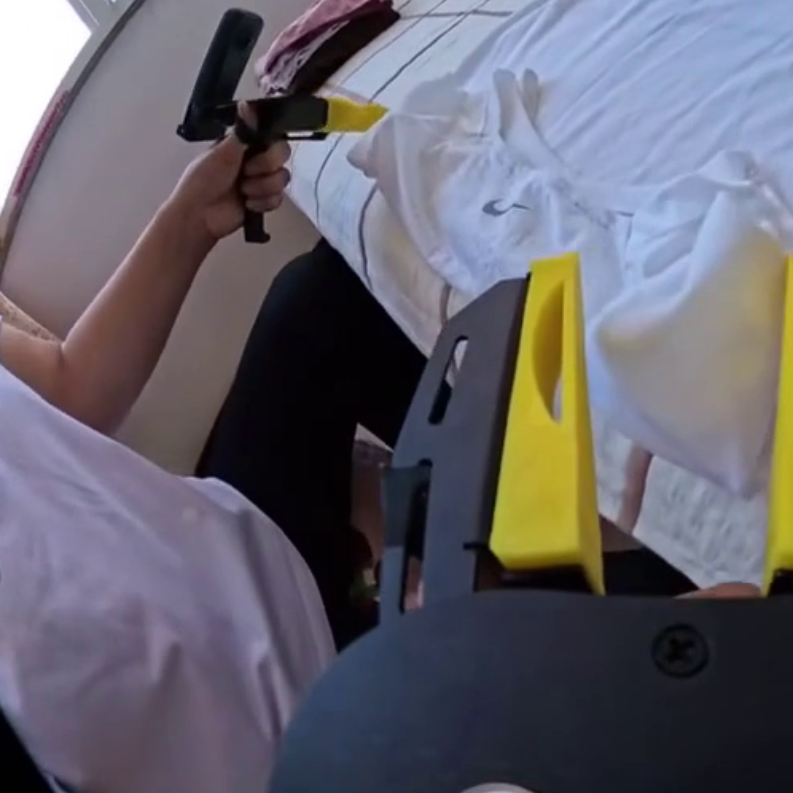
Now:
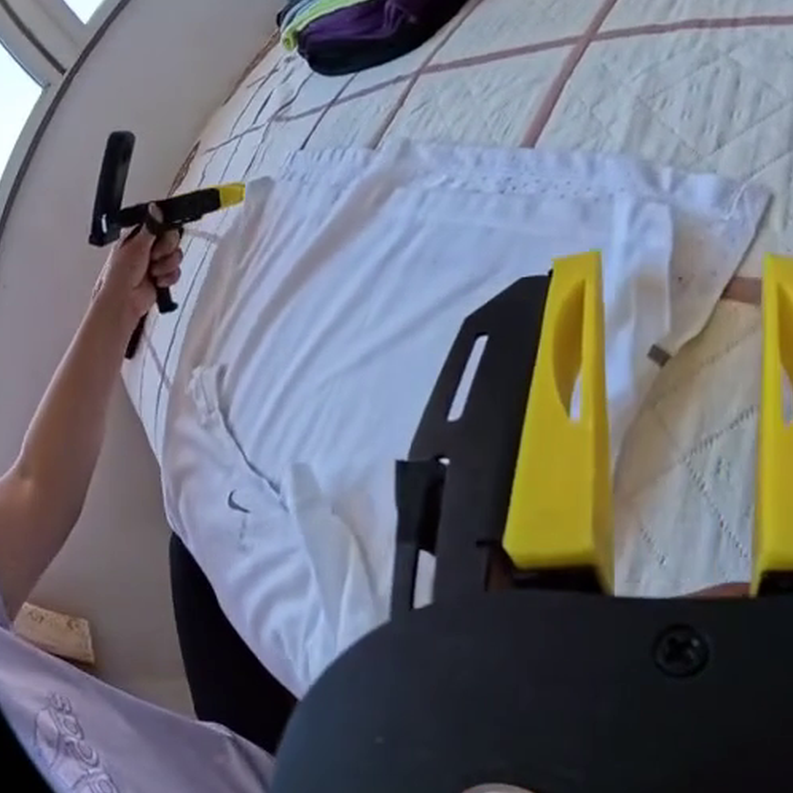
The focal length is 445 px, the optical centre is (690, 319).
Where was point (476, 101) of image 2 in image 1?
out of view
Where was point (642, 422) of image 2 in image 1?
out of view
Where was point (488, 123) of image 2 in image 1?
out of view
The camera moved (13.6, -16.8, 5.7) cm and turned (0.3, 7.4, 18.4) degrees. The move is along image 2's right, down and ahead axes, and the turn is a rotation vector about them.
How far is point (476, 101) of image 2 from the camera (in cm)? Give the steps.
Match in image 1: out of view, so can't triangulate
Depth ≈ 26.2 cm
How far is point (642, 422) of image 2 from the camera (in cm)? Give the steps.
Match in image 1: out of view, so can't triangulate
Depth ≈ 15.6 cm
